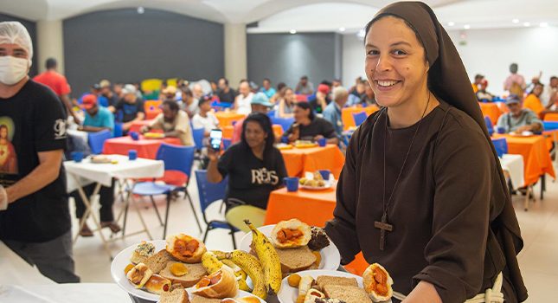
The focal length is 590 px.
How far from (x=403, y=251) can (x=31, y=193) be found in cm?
173

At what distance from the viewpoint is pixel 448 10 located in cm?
1589

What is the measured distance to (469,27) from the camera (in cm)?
1773

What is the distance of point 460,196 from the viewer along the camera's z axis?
1.25 meters

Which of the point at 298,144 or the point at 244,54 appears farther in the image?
the point at 244,54

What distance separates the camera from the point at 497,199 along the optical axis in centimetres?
137

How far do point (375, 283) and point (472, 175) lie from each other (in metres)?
0.32

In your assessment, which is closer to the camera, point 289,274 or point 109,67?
point 289,274

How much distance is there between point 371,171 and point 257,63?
19961 mm

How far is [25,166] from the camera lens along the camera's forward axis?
2.48m

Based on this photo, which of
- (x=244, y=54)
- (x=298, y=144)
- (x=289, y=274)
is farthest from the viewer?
(x=244, y=54)

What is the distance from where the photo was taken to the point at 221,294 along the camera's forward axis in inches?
42.4

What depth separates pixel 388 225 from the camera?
1.43 meters

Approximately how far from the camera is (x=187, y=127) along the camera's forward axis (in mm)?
7250

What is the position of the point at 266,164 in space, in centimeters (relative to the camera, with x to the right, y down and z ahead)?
(-10, 9, 438)

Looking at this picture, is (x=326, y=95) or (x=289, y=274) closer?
(x=289, y=274)

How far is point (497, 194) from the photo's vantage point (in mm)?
1363

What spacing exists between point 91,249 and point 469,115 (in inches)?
173

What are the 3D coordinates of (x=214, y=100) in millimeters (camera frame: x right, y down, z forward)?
(-1613, -1258, 14586)

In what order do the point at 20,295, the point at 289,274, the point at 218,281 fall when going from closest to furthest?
the point at 218,281 < the point at 289,274 < the point at 20,295

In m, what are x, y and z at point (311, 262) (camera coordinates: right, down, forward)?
(0.08, 0.26, 1.35)

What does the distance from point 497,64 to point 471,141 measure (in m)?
19.7

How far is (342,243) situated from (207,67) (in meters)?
18.9
